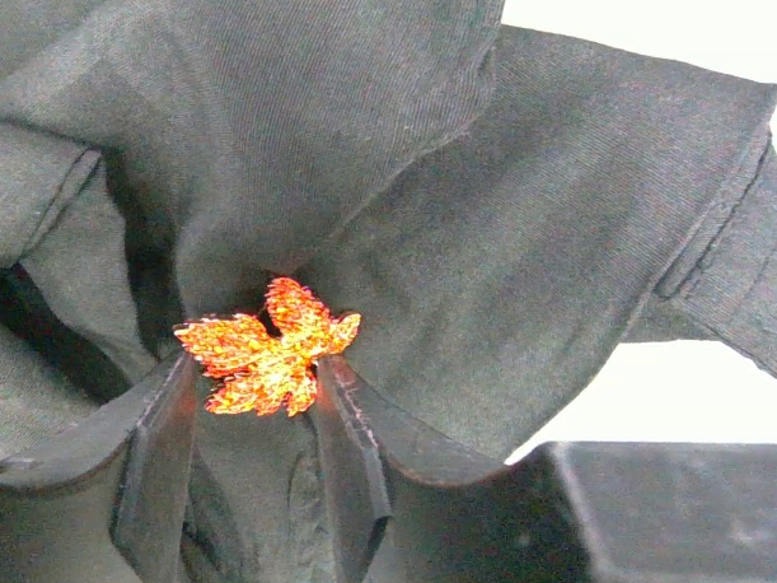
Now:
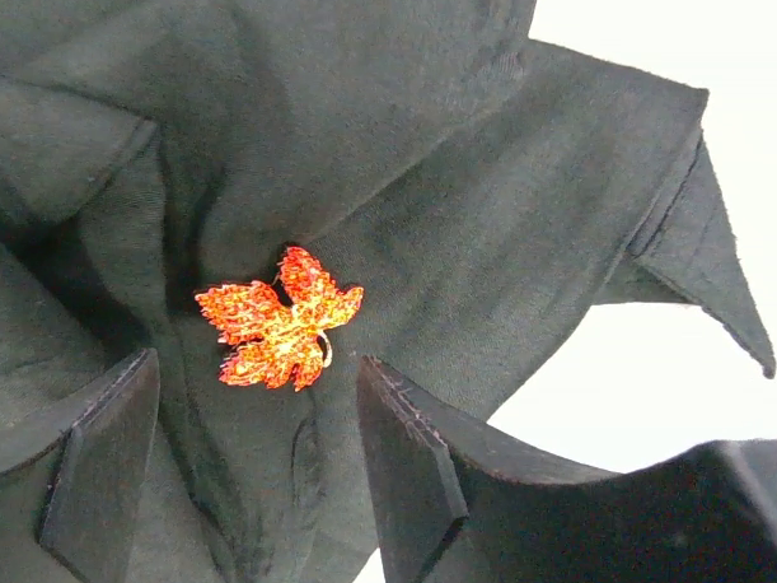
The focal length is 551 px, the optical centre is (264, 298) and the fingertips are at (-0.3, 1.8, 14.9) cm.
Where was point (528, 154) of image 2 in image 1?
[538, 172]
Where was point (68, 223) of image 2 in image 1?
[23, 256]
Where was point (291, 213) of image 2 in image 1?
[264, 243]
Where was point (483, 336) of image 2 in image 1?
[492, 376]
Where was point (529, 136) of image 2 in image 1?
[539, 150]
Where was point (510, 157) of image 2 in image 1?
[517, 175]
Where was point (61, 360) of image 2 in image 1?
[21, 397]
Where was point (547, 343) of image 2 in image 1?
[564, 388]
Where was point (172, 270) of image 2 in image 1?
[144, 302]
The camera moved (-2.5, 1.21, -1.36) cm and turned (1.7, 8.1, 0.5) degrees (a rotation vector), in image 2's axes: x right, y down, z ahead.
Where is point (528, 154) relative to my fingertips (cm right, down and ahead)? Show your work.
Match in image 1: (538, 172)
Lens distortion: small
With the camera's turn undone = (538, 172) rotated by (-1.7, -8.1, -0.5) degrees = (444, 194)
Shift in x = 444 - 528 = -84 px
Pixels from centre = 444 - 264 = 180 px
Depth = (focal length * move right - pixels from centre * move ahead) / shift = (551 * (-2.5) - 180 * (-1.36)) / (-84) = (-1377.5 - (-244.8)) / (-84) = -1132.7 / (-84) = 13.5 cm
Right of the camera = (x - centre x) * depth / focal length = (528 - 264) * 13.5 / 551 = 6.5 cm
Down from the camera = (y - centre y) * depth / focal length = (154 - 298) * 13.5 / 551 = -3.5 cm
Offset = (right, down, depth) - fingertips = (6.5, -3.5, 13.5) - (-0.3, 1.8, 14.9) = (6.8, -5.3, -1.4) cm
Would the fingertips close on that exact spot? no
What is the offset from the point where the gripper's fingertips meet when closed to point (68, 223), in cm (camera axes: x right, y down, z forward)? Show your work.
Match in image 1: (23, 256)
Lens distortion: small
With the camera's turn undone = (23, 256) rotated by (-1.7, -8.1, -0.5) degrees = (-76, 272)
Shift in x = -76 - 68 = -144 px
Pixels from centre = -76 - 264 = -340 px
Depth = (focal length * move right - pixels from centre * move ahead) / shift = (551 * (-2.5) - (-340) * (-1.36)) / (-144) = (-1377.5 - 462.4) / (-144) = -1839.9 / (-144) = 12.8 cm
Right of the camera = (x - centre x) * depth / focal length = (68 - 264) * 12.8 / 551 = -4.6 cm
Down from the camera = (y - centre y) * depth / focal length = (223 - 298) * 12.8 / 551 = -1.7 cm
Offset = (right, down, depth) - fingertips = (-4.6, -1.7, 12.8) - (-0.3, 1.8, 14.9) = (-4.3, -3.5, -2.1) cm
Would the fingertips close on that exact spot? no
